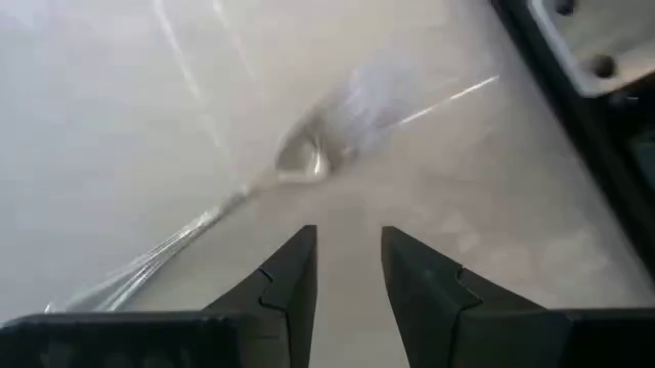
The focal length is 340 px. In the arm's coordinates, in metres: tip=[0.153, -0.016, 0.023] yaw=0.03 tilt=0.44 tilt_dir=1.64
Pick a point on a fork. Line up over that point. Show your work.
Fork: at (276, 169)
Spot straight below the gripper: (351, 233)
Gap right in the picture ≈ -0.035 m
Gap up in the picture ≈ 0.030 m
Picture right, in the arm's axes = (cos(yaw), sin(yaw)) = (cos(0.03), sin(0.03)) = (1.000, 0.030)
Picture up, in the arm's axes = (-sin(yaw), cos(yaw)) = (-0.030, 1.000)
Move = gap right × picture right + gap up × picture up = -0.035 × (1.000, 0.030) + 0.030 × (-0.030, 1.000) = (-0.036, 0.029) m
Goal = tip + move = (0.153, -0.016) + (-0.036, 0.029) = (0.117, 0.013) m
Distance to move = √((-0.036)² + 0.029²) = 0.046 m
Lined up already (within 0.02 m)? 0.046 ≥ 0.02, so no
